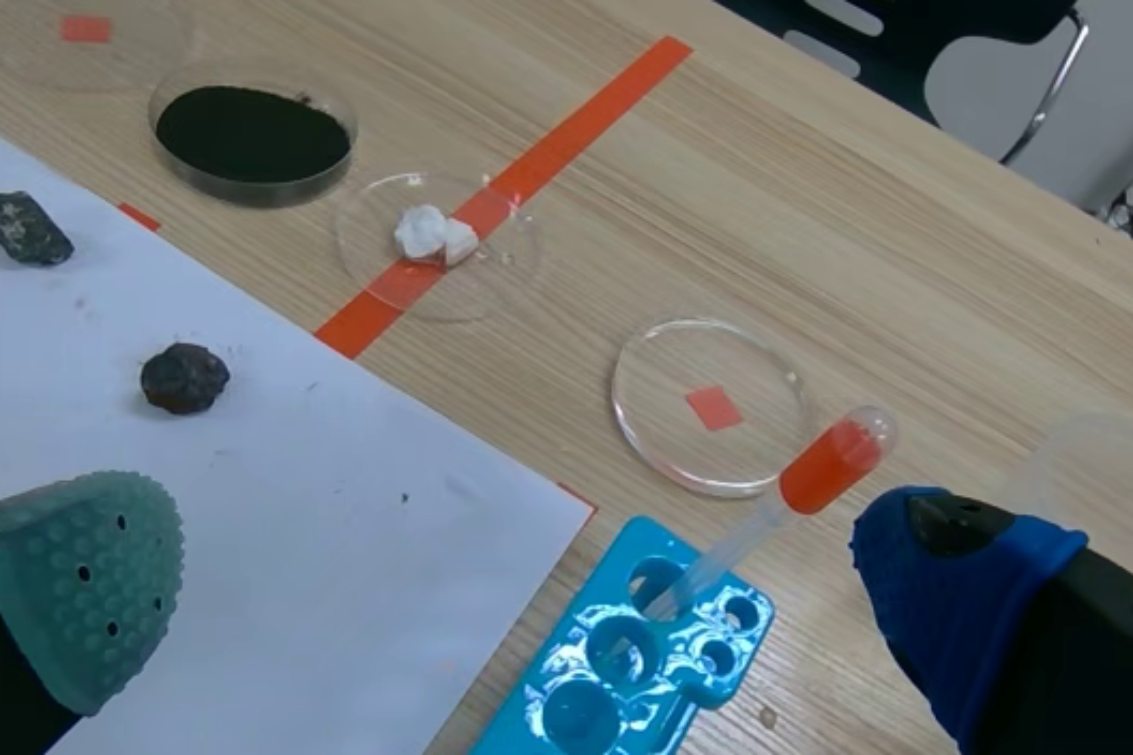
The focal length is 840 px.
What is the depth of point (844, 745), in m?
0.302
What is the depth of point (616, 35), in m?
0.493
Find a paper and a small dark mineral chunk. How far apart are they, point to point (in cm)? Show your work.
Paper: at (368, 545), depth ≈ 29.5 cm
Small dark mineral chunk: at (24, 230), depth ≈ 30.7 cm
Difference across the image ≈ 17.6 cm
Depth difference = 30.7 - 29.5 = 1.2 cm
Distance = √(difference across the image² + depth difference²) = √(17.6² + 1.2²) = 17.6 cm
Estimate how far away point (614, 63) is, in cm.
47.7
